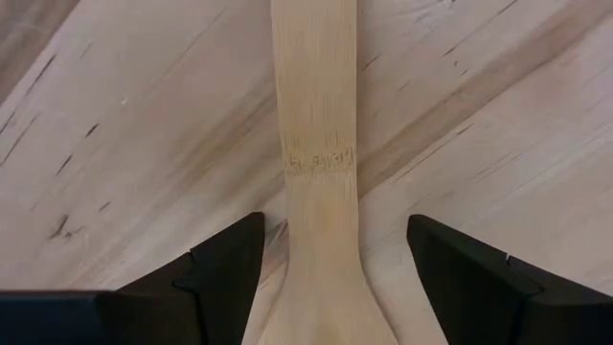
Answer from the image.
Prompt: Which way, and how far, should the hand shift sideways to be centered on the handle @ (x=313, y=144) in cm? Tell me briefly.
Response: Looks like 0.9 centimeters left.

